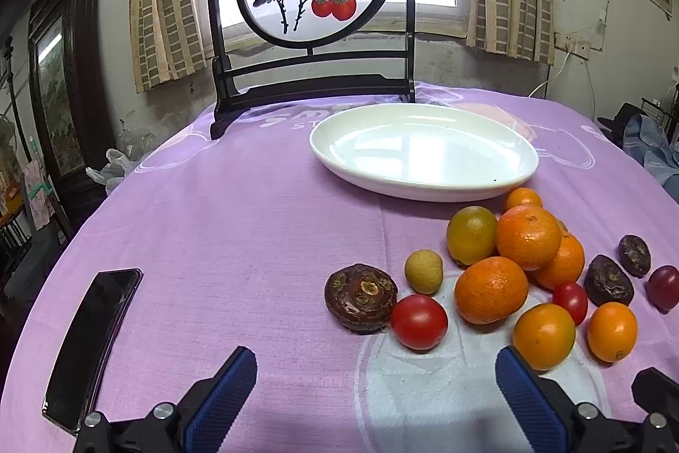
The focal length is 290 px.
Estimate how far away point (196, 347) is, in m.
0.16
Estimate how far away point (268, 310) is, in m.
0.18
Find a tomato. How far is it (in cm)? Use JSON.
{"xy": [417, 319], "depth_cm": 15.1}
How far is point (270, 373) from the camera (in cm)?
15.1
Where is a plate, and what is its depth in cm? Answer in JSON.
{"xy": [415, 152], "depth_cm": 32.2}
